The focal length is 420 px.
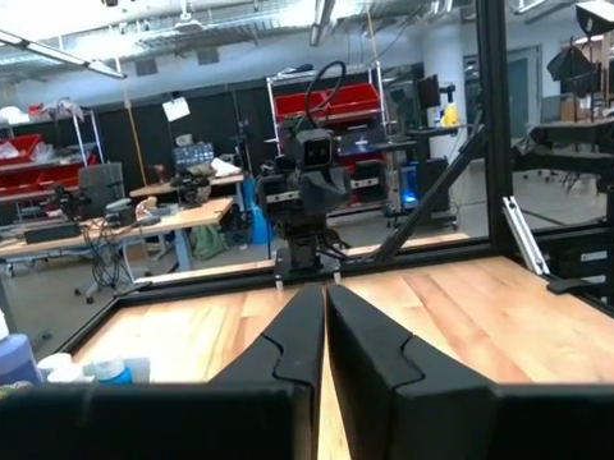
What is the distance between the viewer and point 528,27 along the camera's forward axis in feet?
15.45

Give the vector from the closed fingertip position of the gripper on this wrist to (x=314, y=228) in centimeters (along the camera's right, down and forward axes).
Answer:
(0.7, -2.4, 65.0)

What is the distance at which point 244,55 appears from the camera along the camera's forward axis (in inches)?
188.78

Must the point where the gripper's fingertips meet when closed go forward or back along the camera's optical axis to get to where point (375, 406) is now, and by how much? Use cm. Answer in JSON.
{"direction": "back", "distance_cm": 4.3}

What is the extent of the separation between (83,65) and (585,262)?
5.19m

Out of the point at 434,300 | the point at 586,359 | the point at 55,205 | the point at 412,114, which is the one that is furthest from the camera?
the point at 412,114

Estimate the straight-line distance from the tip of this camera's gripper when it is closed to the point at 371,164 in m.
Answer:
0.54

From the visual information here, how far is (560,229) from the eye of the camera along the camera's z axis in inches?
31.84

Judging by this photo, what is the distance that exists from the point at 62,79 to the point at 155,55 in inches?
44.92

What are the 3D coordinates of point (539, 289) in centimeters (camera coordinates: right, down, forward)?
(33.8, 8.7, 61.6)

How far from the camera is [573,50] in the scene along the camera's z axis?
470.8 centimetres

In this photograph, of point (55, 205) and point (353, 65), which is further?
point (353, 65)

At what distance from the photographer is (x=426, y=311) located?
59.8cm

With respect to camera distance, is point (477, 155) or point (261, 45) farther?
point (261, 45)

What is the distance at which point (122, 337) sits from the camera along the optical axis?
2.105 feet

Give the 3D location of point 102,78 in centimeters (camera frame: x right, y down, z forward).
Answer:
(-238.1, -176.8, 470.8)

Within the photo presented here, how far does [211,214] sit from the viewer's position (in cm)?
224.6

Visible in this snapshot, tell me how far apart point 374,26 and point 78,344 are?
5.01 metres

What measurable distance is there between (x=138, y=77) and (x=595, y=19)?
463.0 centimetres

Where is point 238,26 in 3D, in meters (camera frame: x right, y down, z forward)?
(-0.779, -2.310, 4.658)

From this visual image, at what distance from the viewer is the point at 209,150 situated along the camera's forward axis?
13.931 feet

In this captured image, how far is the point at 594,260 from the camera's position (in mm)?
769

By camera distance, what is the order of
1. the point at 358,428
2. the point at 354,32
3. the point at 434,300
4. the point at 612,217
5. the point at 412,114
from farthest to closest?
1. the point at 354,32
2. the point at 412,114
3. the point at 612,217
4. the point at 434,300
5. the point at 358,428

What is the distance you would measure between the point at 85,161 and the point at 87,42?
4.361 ft

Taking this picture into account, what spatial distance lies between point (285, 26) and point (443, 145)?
2232 millimetres

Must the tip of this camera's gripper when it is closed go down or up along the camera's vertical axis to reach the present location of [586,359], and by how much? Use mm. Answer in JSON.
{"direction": "down", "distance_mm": 114}

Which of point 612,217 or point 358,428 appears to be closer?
point 358,428
